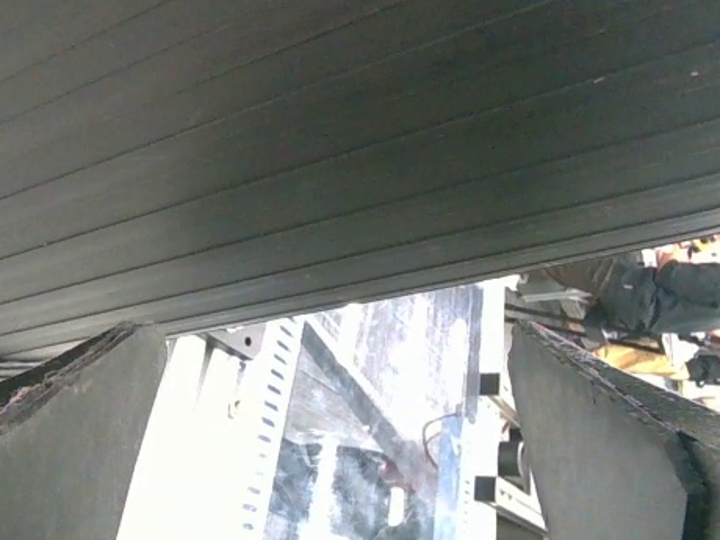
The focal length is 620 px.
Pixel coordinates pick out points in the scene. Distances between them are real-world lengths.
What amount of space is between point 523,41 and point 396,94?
0.03 metres

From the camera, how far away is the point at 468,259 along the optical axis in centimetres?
19.8

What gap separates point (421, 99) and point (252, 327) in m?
0.27

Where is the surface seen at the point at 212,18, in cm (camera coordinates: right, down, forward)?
(-3.4, -5.8, 13.9)

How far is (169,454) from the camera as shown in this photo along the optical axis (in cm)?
32.9

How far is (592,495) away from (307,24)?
0.371 feet

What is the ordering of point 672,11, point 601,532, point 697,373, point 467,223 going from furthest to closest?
1. point 697,373
2. point 467,223
3. point 672,11
4. point 601,532

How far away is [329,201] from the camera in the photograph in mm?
180

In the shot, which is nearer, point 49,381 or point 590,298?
point 49,381

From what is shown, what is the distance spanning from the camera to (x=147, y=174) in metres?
0.17

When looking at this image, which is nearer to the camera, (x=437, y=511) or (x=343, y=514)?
(x=343, y=514)

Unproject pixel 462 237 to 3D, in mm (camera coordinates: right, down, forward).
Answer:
(31, -10, 191)

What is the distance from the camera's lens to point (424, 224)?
0.19 meters

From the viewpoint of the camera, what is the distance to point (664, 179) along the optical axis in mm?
174

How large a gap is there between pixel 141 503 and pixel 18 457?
25.1 cm

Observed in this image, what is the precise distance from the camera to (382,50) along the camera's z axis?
0.15 m

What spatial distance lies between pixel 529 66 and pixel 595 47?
0.050 ft

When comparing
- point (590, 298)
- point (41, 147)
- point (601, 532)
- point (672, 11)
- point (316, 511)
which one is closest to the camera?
point (601, 532)

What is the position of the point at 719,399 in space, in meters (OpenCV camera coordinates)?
(2.377, 0.860, 4.166)

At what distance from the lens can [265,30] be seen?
0.14 meters

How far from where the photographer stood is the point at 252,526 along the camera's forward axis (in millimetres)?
381

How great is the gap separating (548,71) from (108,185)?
0.12 m
